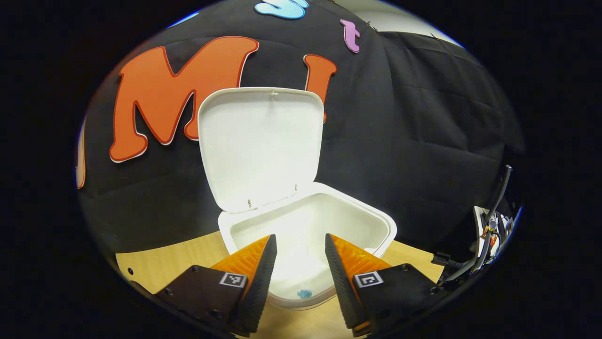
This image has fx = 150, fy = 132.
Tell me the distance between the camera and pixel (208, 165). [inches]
6.6 inches
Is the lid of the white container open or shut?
Open.
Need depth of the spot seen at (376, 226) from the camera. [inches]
7.4 inches
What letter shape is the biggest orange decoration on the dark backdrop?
The letter M.
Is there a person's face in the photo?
No.
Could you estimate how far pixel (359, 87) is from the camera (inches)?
21.5 inches
